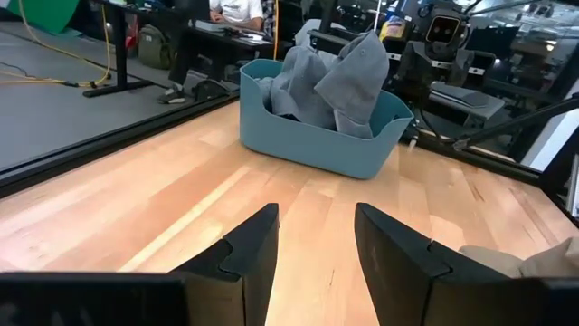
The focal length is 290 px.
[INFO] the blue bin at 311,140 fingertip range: 34 centimeters
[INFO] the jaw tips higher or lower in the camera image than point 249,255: higher
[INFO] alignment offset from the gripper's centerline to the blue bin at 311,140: right 2 centimeters / down 6 centimeters
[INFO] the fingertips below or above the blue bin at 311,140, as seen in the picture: below
